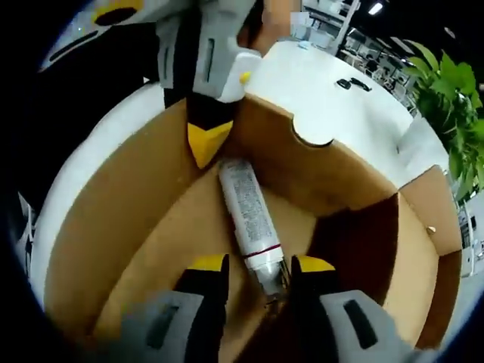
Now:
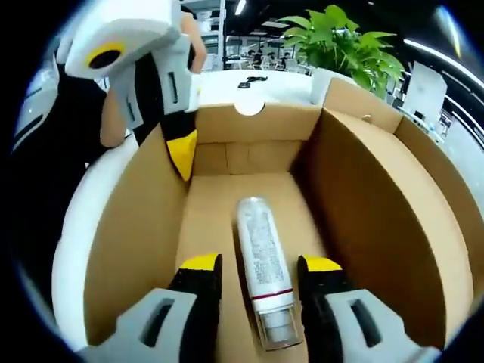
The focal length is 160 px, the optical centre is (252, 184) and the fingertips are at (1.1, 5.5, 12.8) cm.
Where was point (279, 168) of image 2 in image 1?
[308, 209]
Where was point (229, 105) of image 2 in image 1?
[286, 115]
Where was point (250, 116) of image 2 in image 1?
[306, 143]
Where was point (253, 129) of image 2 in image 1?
[301, 159]
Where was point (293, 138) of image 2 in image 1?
[340, 199]
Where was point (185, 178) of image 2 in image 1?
[200, 166]
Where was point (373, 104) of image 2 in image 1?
[448, 218]
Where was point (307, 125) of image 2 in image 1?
[363, 197]
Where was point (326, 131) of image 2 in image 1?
[376, 218]
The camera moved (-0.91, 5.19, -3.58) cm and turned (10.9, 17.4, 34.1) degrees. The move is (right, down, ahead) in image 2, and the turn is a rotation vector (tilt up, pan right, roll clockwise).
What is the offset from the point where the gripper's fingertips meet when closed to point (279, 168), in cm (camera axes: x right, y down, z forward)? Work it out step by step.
Same point in image 1: (308, 209)
Lens distortion: small
Without the rotation = (308, 209) rotated by (-10.9, -17.4, -34.1) degrees = (273, 216)
Parallax in y = 216 - 168 = 48 px
Pixels from centre = 216 - 184 = 32 px
Depth = (focal length * move down - pixels from centre * move ahead) / parallax = (160 * 5.19 - 32 * (-3.58)) / 48 = (830.4 - (-114.56)) / 48 = 944.96 / 48 = 19.7 cm
Right of the camera = (x - centre x) * depth / focal length = (279 - 252) * 19.7 / 160 = 3.3 cm
Down from the camera = (y - centre y) * depth / focal length = (168 - 184) * 19.7 / 160 = -2.0 cm
Offset = (right, down, depth) - fingertips = (3.3, -2.0, 19.7) - (1.1, 5.5, 12.8) = (2.2, -7.5, 6.9) cm
Between the fingers? no
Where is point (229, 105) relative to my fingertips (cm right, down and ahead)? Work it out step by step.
Same point in image 1: (286, 115)
Lens distortion: too large to triangulate
Estimated depth: about 13.6 cm
Right of the camera: about -2.1 cm
Down from the camera: about -7.4 cm
Offset = (right, down, depth) - fingertips = (-2.1, -7.4, 13.6) - (1.1, 5.5, 12.8) = (-3.2, -12.9, 0.8) cm
Between the fingers? no
